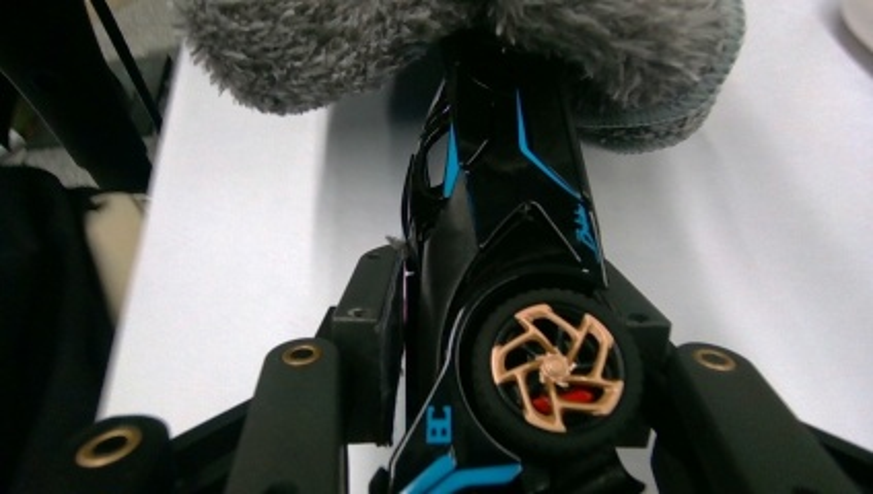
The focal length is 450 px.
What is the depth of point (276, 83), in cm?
10.5
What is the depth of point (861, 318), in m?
0.126
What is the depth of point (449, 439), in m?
0.063
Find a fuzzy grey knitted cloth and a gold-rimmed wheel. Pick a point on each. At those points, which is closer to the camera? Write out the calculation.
Fuzzy grey knitted cloth: at (295, 54), depth ≈ 10.0 cm
Gold-rimmed wheel: at (556, 379), depth ≈ 6.0 cm
Comparison: 6.0 < 10.0
Answer: gold-rimmed wheel
